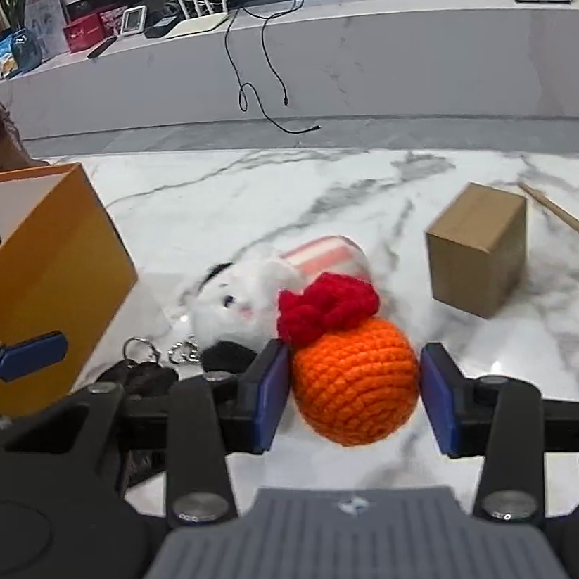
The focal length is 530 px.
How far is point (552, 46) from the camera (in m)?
1.19
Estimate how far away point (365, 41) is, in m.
1.33
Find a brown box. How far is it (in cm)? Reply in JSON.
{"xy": [477, 242], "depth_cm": 29.8}
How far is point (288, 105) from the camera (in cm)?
153.0
